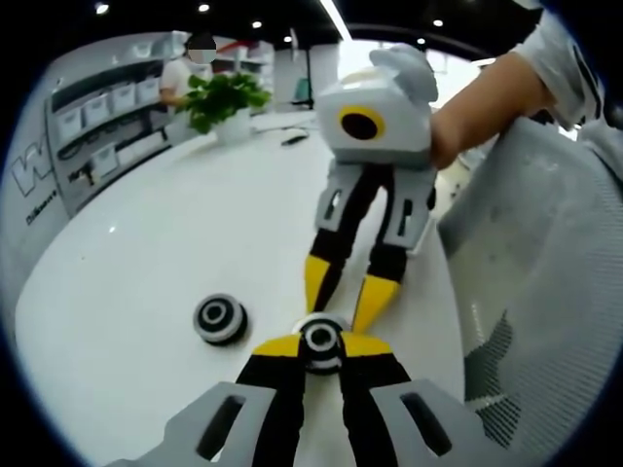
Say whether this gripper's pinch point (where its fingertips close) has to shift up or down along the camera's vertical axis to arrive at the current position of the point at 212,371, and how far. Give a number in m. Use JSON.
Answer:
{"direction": "down", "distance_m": 0.037}

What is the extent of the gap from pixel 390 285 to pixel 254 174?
1.153 feet

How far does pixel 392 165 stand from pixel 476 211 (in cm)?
15.0

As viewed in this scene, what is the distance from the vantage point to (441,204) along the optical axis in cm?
171.4

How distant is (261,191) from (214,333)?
24.9 centimetres

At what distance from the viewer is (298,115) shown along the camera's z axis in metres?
1.240

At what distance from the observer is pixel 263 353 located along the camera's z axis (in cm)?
8.4

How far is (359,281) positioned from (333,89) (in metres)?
0.151

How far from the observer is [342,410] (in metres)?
0.096

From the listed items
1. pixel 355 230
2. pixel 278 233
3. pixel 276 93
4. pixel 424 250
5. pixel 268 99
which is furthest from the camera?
pixel 276 93

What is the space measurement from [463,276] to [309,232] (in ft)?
4.459

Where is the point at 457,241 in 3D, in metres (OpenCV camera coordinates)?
(0.176, 0.003, 0.220)

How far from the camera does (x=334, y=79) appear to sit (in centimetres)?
374.4

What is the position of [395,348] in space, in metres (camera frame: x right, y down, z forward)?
(0.056, 0.079, 0.127)

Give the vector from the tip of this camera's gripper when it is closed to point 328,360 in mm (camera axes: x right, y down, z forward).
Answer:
(3, 13, -8)

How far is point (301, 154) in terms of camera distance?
1.551 feet

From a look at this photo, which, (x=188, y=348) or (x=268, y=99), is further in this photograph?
(x=268, y=99)

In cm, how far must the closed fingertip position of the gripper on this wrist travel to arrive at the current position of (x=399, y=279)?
5.9

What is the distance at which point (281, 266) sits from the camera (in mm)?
195

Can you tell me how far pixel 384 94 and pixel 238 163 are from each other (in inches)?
17.77

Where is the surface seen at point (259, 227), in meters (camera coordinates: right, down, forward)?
(-0.071, -0.015, 0.246)

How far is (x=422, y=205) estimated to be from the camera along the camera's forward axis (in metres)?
0.122

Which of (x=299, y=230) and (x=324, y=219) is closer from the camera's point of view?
(x=324, y=219)

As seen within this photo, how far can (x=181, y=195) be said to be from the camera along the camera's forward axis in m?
0.345

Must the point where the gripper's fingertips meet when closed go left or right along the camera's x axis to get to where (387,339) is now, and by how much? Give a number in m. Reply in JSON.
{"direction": "right", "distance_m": 0.048}

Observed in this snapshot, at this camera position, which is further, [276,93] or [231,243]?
[276,93]

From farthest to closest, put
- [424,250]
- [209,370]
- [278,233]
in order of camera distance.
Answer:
[278,233]
[424,250]
[209,370]
